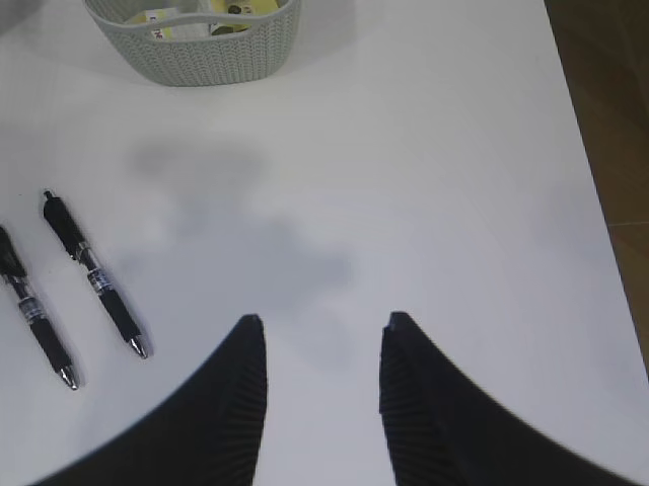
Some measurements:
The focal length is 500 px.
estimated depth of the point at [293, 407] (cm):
34
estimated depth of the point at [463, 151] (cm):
41
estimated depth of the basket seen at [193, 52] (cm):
35
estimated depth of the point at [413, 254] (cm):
38
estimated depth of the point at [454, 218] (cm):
39
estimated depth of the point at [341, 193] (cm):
39
